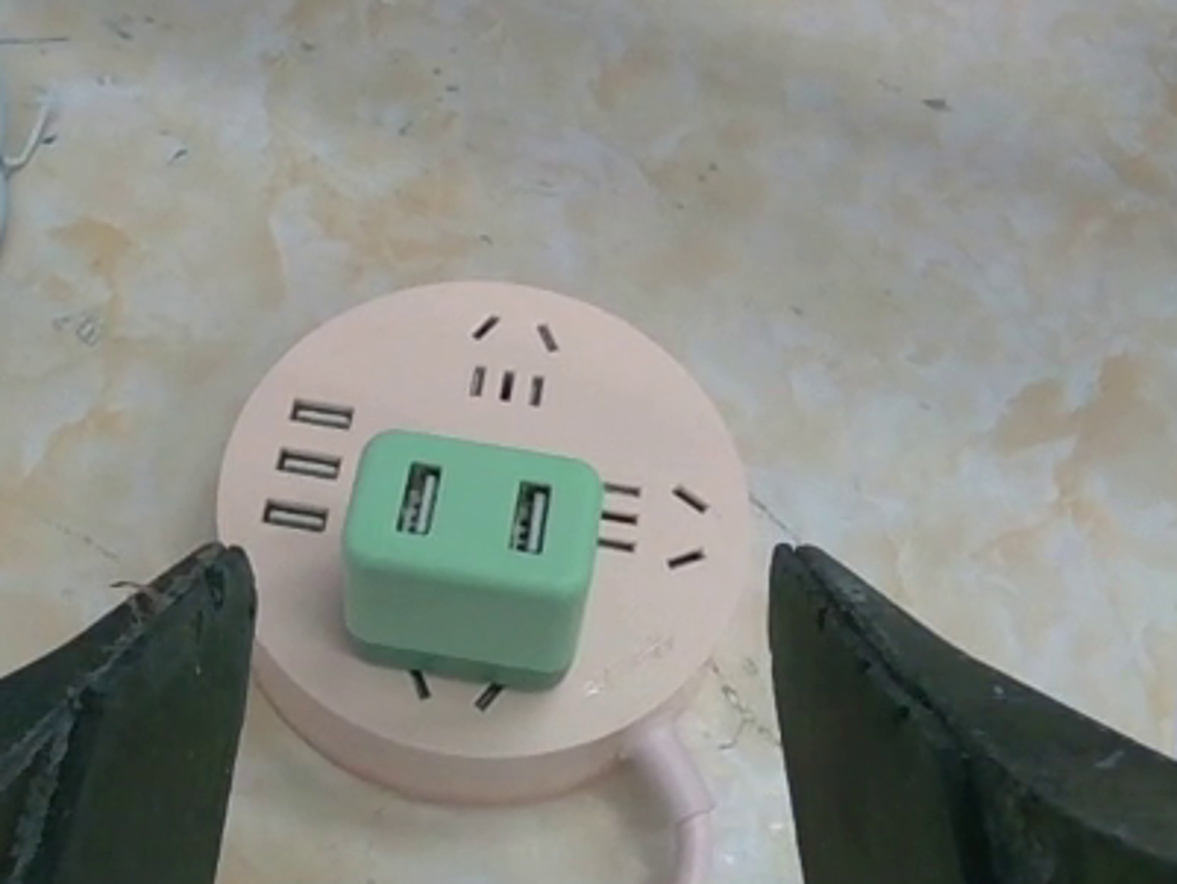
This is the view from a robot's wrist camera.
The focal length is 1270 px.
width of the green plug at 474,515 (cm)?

3.9

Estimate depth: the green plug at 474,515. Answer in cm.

20.2

